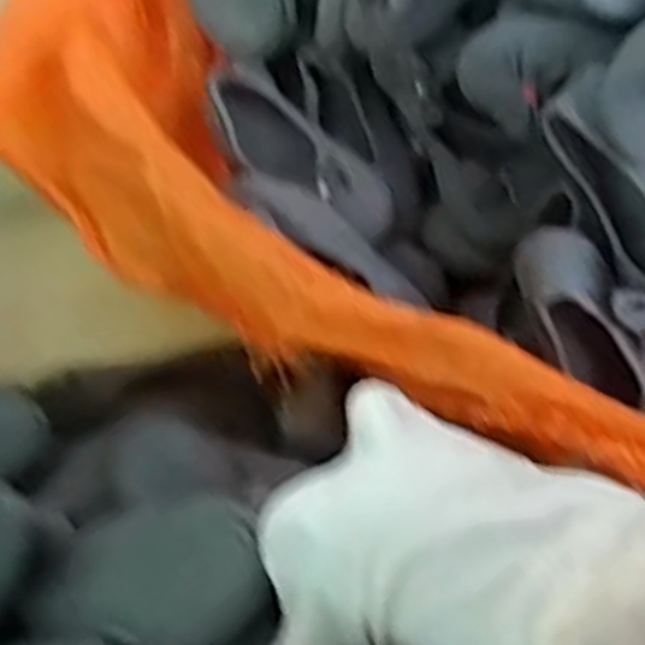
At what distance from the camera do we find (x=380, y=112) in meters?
0.907

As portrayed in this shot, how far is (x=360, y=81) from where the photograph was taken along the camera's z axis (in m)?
0.899

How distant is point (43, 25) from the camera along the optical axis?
37.43 inches

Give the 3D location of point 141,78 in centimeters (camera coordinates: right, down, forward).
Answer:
(-18.9, -26.1, 99.1)

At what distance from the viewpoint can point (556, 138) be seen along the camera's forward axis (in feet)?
2.260

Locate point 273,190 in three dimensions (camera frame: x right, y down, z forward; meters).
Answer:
(-0.041, -0.118, 0.814)

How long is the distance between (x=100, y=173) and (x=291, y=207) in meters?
0.183

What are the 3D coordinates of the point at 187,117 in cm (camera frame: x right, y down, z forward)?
(-14.2, -22.2, 99.7)

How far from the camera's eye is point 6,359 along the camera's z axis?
1098 millimetres

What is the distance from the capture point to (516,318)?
2.505ft

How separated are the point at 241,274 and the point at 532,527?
0.347 metres

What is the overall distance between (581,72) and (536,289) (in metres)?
0.173

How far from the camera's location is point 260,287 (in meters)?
0.719

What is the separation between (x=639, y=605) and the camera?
434 millimetres

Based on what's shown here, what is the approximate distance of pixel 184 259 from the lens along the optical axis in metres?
0.783

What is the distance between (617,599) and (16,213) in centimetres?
84.7

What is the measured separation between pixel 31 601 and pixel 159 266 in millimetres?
280

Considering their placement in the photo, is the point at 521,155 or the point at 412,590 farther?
the point at 521,155

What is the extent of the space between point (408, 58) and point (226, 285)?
25.9 cm
